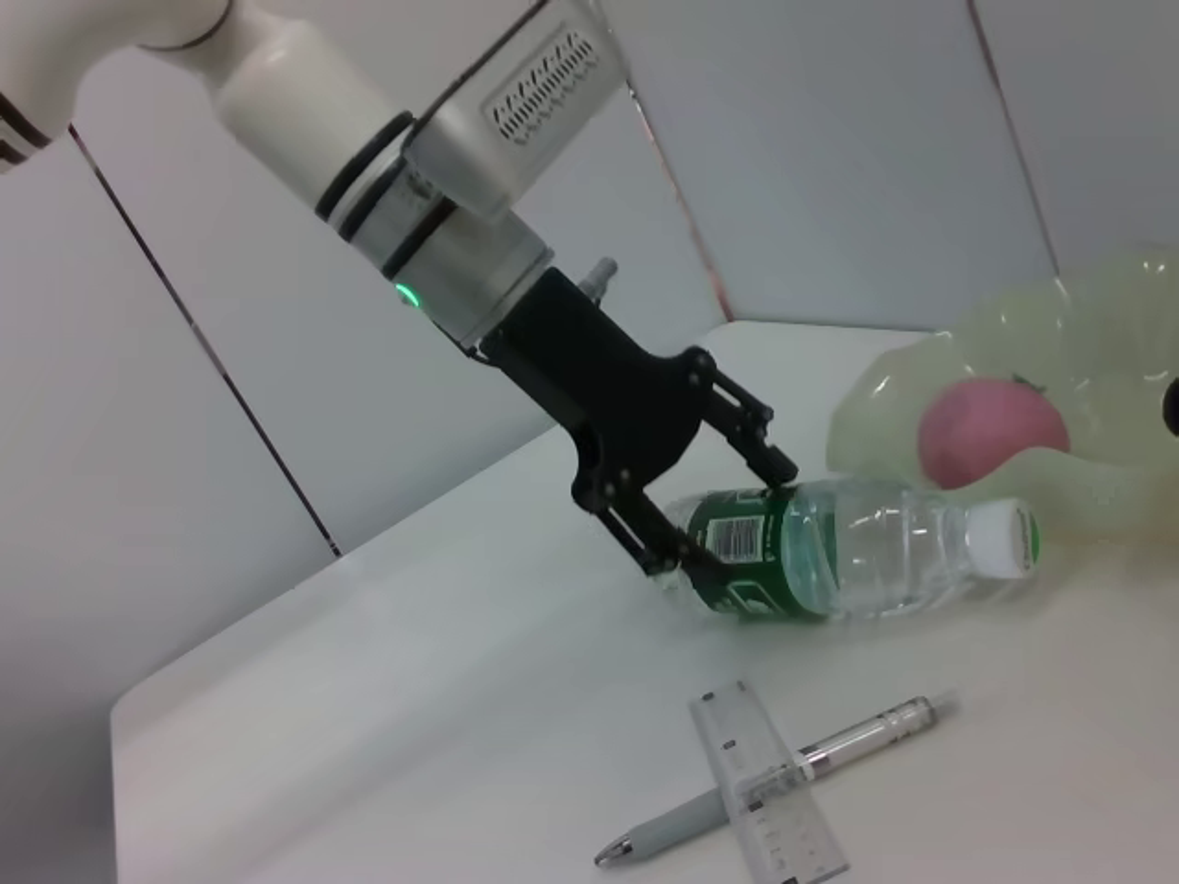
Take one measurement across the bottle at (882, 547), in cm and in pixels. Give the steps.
Real size ≈ 13.9 cm
Opposite edges: (714, 554), (1040, 542)
Size in the image = √((1040 - 714)² + (554 - 542)²) = 326 px
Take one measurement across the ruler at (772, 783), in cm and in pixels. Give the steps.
Real size ≈ 3.1 cm
Opposite edges: (727, 805), (802, 770)
Size in the image = √((802 - 727)² + (805 - 770)²) = 83 px
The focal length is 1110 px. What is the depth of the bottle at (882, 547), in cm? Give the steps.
Depth = focal length · real size / size in the image = 1110 · 13.9 / 326 = 47.3 cm
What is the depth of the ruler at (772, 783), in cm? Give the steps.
Depth = focal length · real size / size in the image = 1110 · 3.1 / 83 = 41.5 cm
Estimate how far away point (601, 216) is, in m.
0.95
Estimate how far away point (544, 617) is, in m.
0.64
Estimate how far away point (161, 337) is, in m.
0.84
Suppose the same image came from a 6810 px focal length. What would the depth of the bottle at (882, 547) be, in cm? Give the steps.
Depth = focal length · real size / size in the image = 6810 · 13.9 / 326 = 290.4 cm
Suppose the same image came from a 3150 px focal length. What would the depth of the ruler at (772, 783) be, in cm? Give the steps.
Depth = focal length · real size / size in the image = 3150 · 3.1 / 83 = 117.7 cm
